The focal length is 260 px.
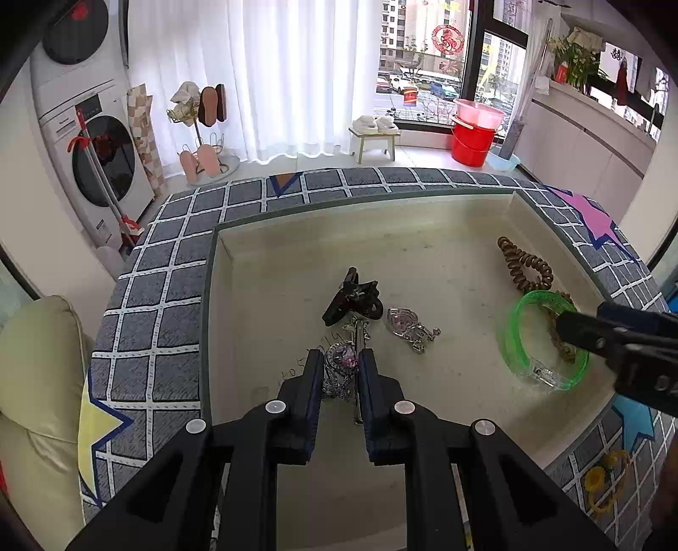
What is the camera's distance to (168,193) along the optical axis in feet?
4.380

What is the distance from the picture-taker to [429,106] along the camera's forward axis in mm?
1484

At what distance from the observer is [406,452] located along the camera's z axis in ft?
0.205

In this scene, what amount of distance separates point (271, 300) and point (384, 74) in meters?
1.834

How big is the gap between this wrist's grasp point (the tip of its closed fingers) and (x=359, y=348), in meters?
0.017

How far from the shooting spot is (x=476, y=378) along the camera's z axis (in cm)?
13.3

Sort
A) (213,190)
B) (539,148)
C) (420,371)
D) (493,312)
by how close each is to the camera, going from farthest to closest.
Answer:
(539,148) > (213,190) > (493,312) > (420,371)

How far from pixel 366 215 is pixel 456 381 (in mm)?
136

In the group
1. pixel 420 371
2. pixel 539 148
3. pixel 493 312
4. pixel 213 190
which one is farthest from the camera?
pixel 539 148

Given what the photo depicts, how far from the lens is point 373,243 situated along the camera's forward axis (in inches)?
7.93

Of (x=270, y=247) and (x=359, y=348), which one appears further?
(x=270, y=247)

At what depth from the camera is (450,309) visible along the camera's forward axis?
0.164 metres

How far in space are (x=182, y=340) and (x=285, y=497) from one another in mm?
118

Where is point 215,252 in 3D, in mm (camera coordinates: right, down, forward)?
(-85, -25, 162)

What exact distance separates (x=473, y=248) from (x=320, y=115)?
1584 millimetres

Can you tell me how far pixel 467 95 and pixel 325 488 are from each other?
2.178m

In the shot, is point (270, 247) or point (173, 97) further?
point (173, 97)

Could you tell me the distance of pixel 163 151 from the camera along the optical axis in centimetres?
127.2

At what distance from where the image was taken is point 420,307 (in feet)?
0.543

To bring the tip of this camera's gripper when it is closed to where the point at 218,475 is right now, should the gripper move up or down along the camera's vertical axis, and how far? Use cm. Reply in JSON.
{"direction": "down", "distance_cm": 1.9}

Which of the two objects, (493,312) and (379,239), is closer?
(493,312)

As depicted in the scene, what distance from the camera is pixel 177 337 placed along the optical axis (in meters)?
0.153

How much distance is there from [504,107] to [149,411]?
2.452 metres

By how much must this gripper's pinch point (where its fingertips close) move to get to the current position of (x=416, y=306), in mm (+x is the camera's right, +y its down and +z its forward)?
(49, -24, 35)

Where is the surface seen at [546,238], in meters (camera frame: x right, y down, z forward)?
(0.199, -0.050, 0.194)

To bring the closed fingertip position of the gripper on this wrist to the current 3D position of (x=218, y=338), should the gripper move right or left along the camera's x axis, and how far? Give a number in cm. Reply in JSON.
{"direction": "left", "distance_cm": 6.8}

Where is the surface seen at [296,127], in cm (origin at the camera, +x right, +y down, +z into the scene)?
(-28.2, -102.5, 140.7)
